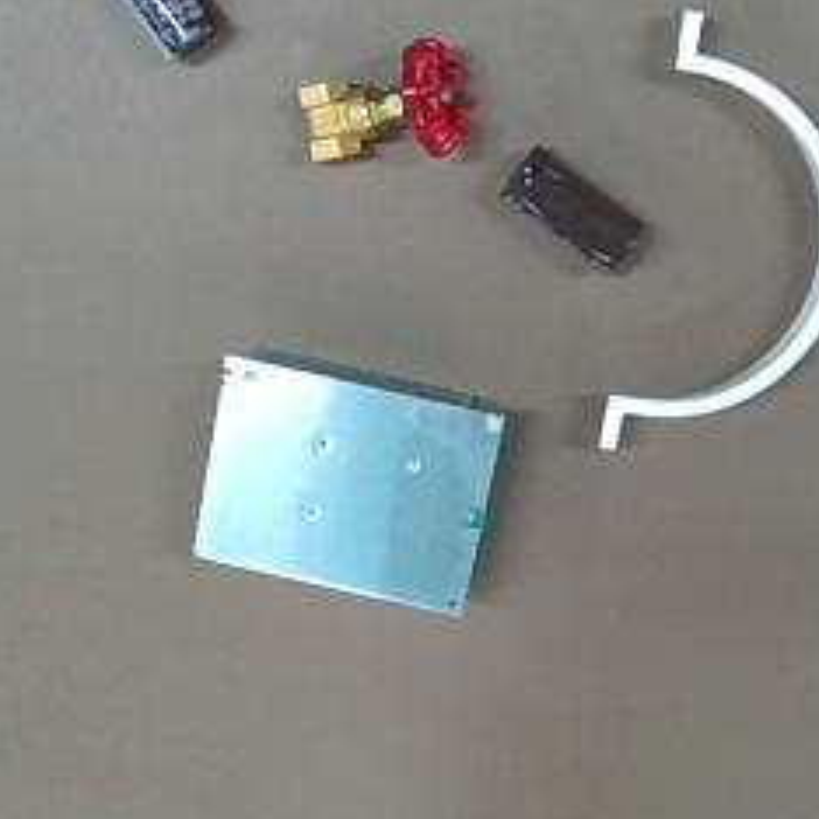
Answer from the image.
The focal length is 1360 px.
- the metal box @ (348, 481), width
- 5.1 in.
